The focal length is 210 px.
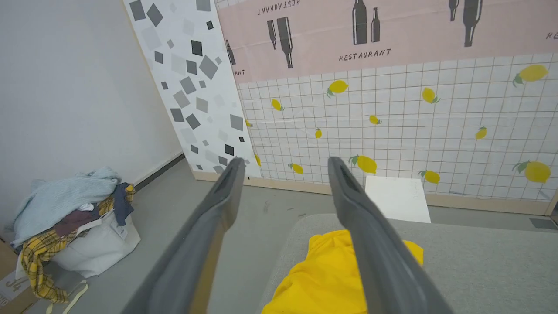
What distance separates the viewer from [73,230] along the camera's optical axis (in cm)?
78.7

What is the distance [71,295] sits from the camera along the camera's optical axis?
32.83 inches

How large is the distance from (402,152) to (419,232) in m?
0.496

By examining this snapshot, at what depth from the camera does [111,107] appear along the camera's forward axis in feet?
4.198

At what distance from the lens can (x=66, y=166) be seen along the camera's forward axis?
1104 mm

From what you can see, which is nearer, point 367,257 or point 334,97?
point 367,257

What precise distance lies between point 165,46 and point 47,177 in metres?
0.900

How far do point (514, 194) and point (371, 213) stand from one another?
111.7cm

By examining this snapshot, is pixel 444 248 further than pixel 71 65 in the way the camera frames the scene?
No

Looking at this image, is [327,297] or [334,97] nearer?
[327,297]

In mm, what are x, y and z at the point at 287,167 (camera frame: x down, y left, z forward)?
(90, -53, 1106)

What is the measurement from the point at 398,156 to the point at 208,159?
1022mm

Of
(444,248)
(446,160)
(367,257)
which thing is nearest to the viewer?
(367,257)

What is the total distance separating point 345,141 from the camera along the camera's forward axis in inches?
36.12

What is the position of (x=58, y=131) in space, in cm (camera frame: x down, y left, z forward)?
(-9.5, 113.9, 105.9)

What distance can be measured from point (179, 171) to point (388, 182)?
55.45 inches

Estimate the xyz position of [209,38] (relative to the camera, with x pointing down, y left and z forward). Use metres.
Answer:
(-0.481, 0.290, 0.912)

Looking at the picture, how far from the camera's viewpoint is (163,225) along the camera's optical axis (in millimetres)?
1131

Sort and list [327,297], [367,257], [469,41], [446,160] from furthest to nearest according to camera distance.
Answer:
1. [446,160]
2. [469,41]
3. [327,297]
4. [367,257]

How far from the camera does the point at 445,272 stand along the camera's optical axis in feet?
1.134

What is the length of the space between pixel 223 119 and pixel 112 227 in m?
0.698

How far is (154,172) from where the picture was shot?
1.574 m

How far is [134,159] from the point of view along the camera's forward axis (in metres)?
1.447
